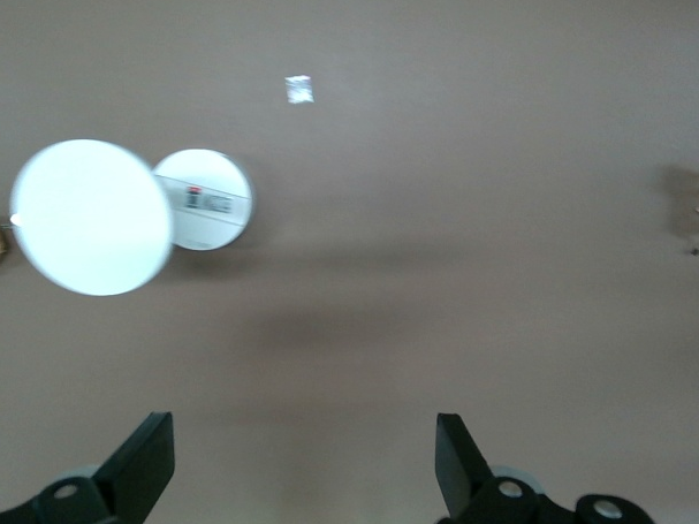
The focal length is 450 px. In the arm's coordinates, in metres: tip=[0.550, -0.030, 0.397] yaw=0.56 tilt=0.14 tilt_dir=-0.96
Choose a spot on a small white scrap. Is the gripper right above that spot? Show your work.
Small white scrap: at (298, 85)
Spot straight below the gripper: (323, 230)
Gap right in the image ≈ -0.025 m
Gap up in the image ≈ 0.174 m
Image right, in the arm's axes = (cos(yaw), sin(yaw)) = (cos(0.56), sin(0.56)) = (0.847, 0.531)
Image up, in the arm's axes = (-sin(yaw), cos(yaw)) = (-0.531, 0.847)
Move = gap right · image right + gap up · image up = -0.025 · (0.847, 0.531) + 0.174 · (-0.531, 0.847) = (-0.114, 0.134) m
Goal = tip + move = (0.550, -0.030) + (-0.114, 0.134) = (0.436, 0.104) m
Distance to move = √((-0.114)² + 0.134²) = 0.176 m
Lined up (within 0.02 m)? 0.176 ≥ 0.02, so no
